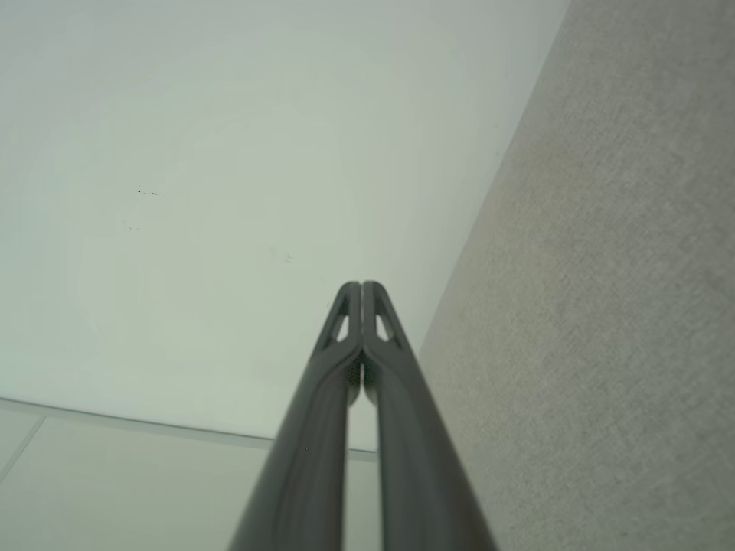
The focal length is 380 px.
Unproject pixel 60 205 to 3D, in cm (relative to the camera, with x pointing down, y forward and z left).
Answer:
(-12.6, 64.7, 55.3)

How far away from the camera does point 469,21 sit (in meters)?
0.470

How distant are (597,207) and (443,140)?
38.2 centimetres

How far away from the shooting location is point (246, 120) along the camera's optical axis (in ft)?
1.824

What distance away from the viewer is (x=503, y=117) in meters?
0.539

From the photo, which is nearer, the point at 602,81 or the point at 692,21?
the point at 692,21

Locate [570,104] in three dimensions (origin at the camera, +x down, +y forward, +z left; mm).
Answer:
(-123, 267, -145)

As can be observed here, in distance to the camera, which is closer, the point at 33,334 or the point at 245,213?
the point at 245,213

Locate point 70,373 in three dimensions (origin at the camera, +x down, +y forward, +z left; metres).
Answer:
(0.236, 0.872, 0.717)

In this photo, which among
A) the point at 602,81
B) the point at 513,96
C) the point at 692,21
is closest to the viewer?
the point at 692,21

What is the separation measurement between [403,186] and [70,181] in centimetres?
57.1

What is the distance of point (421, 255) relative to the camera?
69.0 centimetres

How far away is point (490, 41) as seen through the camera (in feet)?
1.584

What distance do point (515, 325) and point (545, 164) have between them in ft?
0.410

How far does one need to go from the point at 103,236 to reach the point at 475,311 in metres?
0.686

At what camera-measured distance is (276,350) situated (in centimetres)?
85.6

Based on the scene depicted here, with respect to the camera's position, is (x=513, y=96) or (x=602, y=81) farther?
(x=513, y=96)

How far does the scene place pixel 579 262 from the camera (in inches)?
8.90

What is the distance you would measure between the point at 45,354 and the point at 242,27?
894 mm

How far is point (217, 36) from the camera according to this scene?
0.489 m

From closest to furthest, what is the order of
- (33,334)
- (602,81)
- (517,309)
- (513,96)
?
(602,81) < (517,309) < (513,96) < (33,334)

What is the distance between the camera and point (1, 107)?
54.5 centimetres

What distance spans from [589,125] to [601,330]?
0.132 metres
